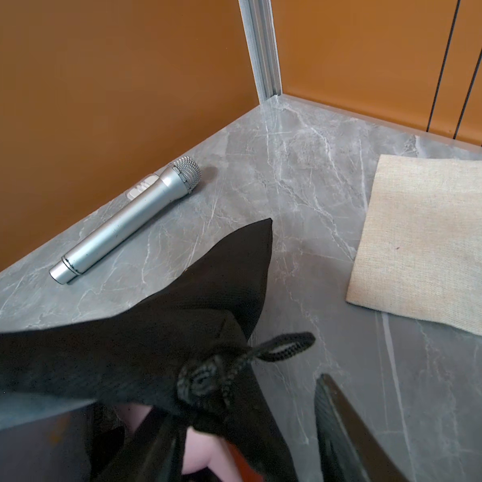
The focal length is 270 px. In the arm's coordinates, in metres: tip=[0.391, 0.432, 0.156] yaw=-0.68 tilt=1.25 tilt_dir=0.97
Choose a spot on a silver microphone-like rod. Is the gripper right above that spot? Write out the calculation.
Silver microphone-like rod: pixel (178, 179)
Where the gripper would land: (297, 454)
Gap right in the picture ≈ -0.133 m
Gap up in the picture ≈ 0.292 m
Picture right, in the arm's axes = (cos(yaw), sin(yaw)) = (cos(-0.68), sin(-0.68)) = (0.778, -0.629)
Picture up, in the arm's axes = (-sin(yaw), cos(yaw)) = (0.629, 0.778)
Move = gap right × picture right + gap up × picture up = -0.133 × (0.778, -0.629) + 0.292 × (0.629, 0.778) = (0.080, 0.311) m
New position = tip + move = (0.391, 0.432) + (0.080, 0.311) = (0.471, 0.743) m
Distance to move = √(0.080² + 0.311²) = 0.321 m
Lined up (within 0.02 m)? 0.321 ≥ 0.02, so no
